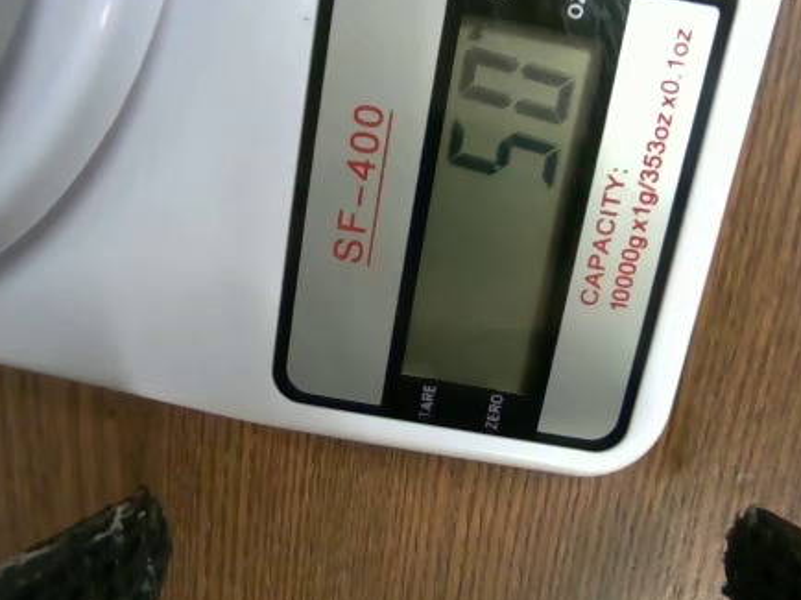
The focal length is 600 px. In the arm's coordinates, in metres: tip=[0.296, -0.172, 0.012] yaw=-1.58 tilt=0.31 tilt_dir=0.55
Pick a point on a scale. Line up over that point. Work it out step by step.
Scale: at (423, 292)
Going straight down, the gripper lands at: (472, 478)
Offset right in the image ≈ -0.004 m
Offset up in the image ≈ 0.039 m
Image right, in the arm's axes = (cos(yaw), sin(yaw)) = (cos(-1.58), sin(-1.58)) = (-0.009, -1.000)
Image up, in the arm's axes = (-sin(yaw), cos(yaw)) = (1.000, -0.009)
Move = offset right · image right + offset up · image up = -0.004 · (-0.009, -1.000) + 0.039 · (1.000, -0.009) = (0.039, 0.004) m
New position = tip + move = (0.296, -0.172) + (0.039, 0.004) = (0.335, -0.168) m
Length of the move = √(0.039² + 0.004²) = 0.039 m
Lined up before moving (within 0.02 m)? 0.039 ≥ 0.02, so no
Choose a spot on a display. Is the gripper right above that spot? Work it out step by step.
Display: at (525, 67)
Going straight down, the gripper lands at: (472, 478)
Offset right in the image ≈ 0.009 m
Offset up in the image ≈ 0.071 m
Image right, in the arm's axes = (cos(yaw), sin(yaw)) = (cos(-1.58), sin(-1.58)) = (-0.009, -1.000)
Image up, in the arm's axes = (-sin(yaw), cos(yaw)) = (1.000, -0.009)
Move = offset right · image right + offset up · image up = 0.009 · (-0.009, -1.000) + 0.071 · (1.000, -0.009) = (0.071, -0.010) m
New position = tip + move = (0.296, -0.172) + (0.071, -0.010) = (0.367, -0.182) m
Length of the move = √(0.071² + (-0.010)²) = 0.072 m
Lined up (within 0.02 m)? 0.072 ≥ 0.02, so no
